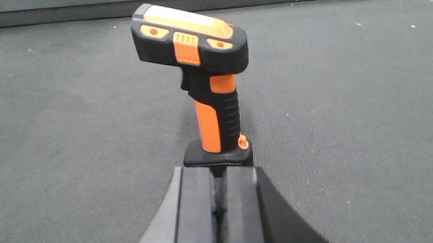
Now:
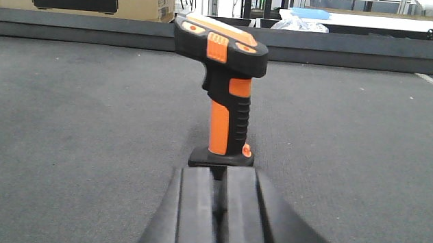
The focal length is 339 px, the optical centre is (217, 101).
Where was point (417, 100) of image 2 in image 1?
[419, 28]
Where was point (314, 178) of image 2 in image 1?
[319, 155]
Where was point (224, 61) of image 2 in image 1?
[198, 63]
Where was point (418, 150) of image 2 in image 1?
[425, 95]
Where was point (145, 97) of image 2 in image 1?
[129, 83]
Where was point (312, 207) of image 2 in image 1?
[320, 192]
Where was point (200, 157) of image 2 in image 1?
[195, 157]
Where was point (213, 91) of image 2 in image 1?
[194, 91]
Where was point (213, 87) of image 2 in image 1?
[193, 87]
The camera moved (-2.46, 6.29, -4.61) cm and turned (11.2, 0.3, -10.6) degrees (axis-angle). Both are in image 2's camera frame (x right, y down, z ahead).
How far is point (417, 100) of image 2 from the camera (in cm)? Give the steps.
Same point in image 1: (419, 28)
Lens distortion: small
Corrected for the turn = (419, 28) rotated by (-11.2, -0.3, 10.6) degrees = (418, 132)
Parallax in y = 132 - 100 = 32 px
Pixels from centre = 132 - 101 = 31 px
Depth = (focal length × move down - pixels from centre × move ahead) / parallax = (339 × 6.29 - 31 × (-4.61)) / 32 = (2132.31 - (-142.91)) / 32 = 2275.22 / 32 = 71.1 cm
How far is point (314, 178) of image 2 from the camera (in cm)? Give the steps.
Same point in image 1: (319, 155)
Lens distortion: small
Corrected for the turn = (319, 155) rotated by (-11.2, -0.3, 10.6) degrees = (304, 245)
Parallax in y = 245 - 178 = 67 px
Pixels from centre = 245 - 101 = 144 px
Depth = (focal length × move down - pixels from centre × move ahead) / parallax = (339 × 6.29 - 144 × (-4.61)) / 67 = (2132.31 - (-663.84)) / 67 = 2796.15 / 67 = 41.7 cm
